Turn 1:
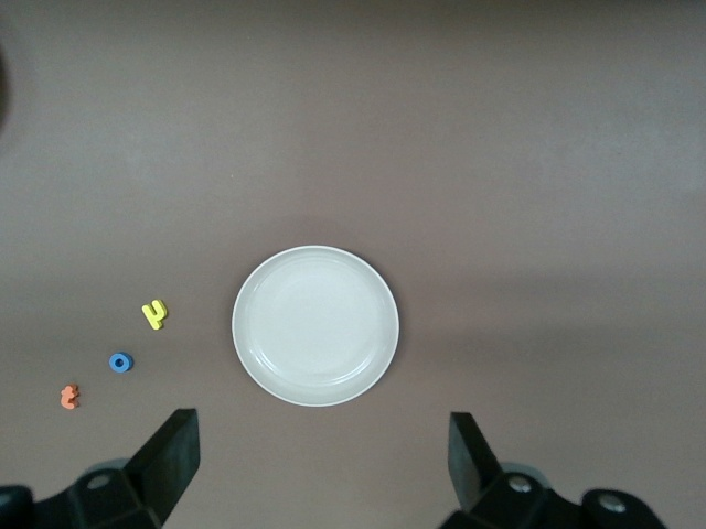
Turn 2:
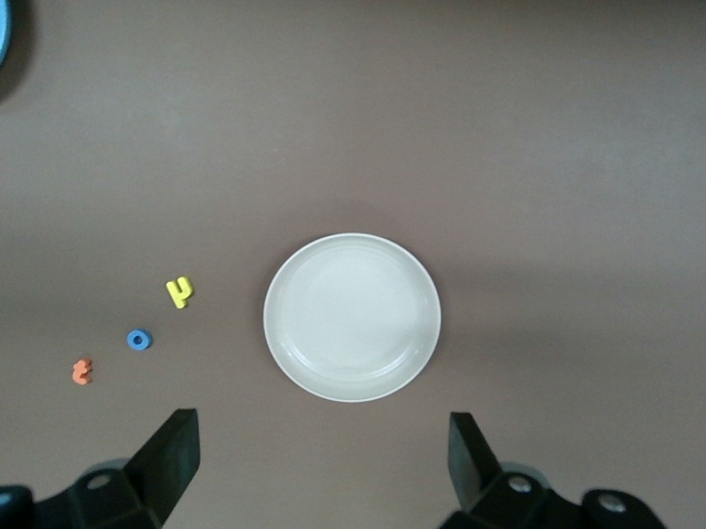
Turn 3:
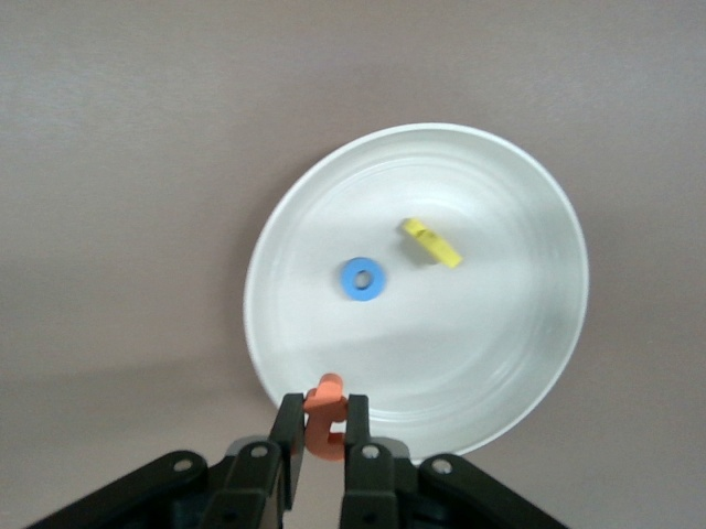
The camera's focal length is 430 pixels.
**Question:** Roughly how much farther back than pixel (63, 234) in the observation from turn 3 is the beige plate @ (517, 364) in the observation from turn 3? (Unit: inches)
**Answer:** 1.9

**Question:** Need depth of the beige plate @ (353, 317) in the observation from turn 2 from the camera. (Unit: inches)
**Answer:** 19.7

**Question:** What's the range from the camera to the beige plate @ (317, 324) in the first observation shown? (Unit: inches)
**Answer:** 20.9

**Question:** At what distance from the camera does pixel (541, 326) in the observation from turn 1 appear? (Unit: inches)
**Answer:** 21.0

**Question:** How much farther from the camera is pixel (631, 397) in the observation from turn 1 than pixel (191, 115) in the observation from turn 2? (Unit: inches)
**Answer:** 3.3

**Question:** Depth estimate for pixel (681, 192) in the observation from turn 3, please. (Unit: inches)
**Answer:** 10.9

